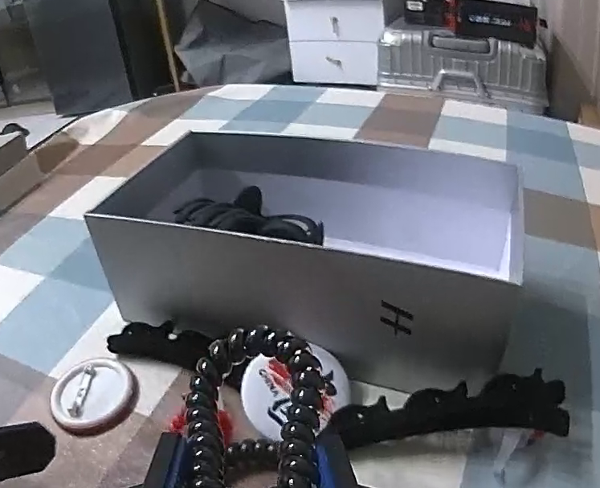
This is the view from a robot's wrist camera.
What's the camera's distance to point column 492, row 369? Tell me briefly.
It's roughly 16.8 cm from the lens.

How far is point column 554, row 31 from where the picture was taken? Tell me briefly.
The depth is 122.7 cm.

Which is nearer to us in this shot, point column 321, row 51 or point column 471, row 21? Tell me briefly.
Point column 471, row 21 is closer.

Along the viewing direction, how far away is point column 468, row 457? Tell me briefly.
16.6 cm.

Camera distance of point column 202, row 254? Tell me briefly.
19.3 cm or so.

how far point column 554, row 31 from point column 471, row 21
Tell me briefly.
The distance is about 30.2 cm.

Point column 72, row 291 is how far from the camera? Tell me briefly.
Somewhere near 26.5 cm.

How much distance lies between point column 492, row 369 and point column 72, row 291, point to point? Tell me briefly.
About 22.6 cm, straight-line.

